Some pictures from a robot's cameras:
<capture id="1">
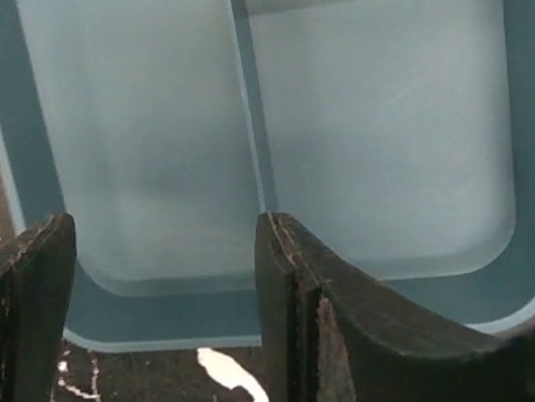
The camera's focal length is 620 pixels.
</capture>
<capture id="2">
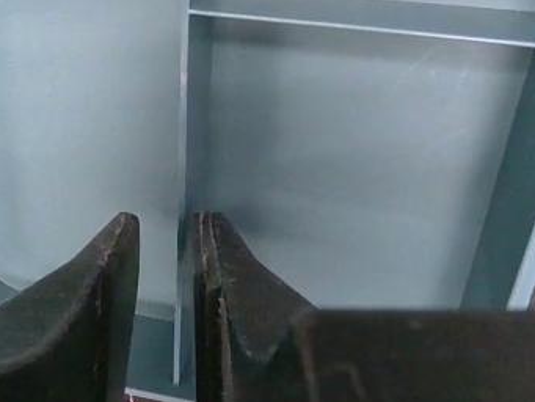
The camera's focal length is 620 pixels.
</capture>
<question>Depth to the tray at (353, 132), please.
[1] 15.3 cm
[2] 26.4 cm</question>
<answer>1</answer>
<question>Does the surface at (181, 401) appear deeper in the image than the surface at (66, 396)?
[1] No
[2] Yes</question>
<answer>2</answer>
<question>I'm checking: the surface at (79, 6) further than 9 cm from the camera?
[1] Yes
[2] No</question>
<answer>1</answer>
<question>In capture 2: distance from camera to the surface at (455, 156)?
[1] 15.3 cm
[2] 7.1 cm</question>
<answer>1</answer>
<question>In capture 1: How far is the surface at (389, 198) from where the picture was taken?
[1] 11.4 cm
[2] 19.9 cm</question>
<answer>2</answer>
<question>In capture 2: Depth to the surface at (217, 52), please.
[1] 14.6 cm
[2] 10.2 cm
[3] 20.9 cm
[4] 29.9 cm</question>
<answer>1</answer>
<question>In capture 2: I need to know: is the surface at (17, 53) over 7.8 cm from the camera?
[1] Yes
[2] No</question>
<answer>1</answer>
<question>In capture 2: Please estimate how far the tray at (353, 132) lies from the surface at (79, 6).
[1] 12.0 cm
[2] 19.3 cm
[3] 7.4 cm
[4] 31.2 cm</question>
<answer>3</answer>
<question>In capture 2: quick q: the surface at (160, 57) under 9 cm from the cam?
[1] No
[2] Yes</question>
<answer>1</answer>
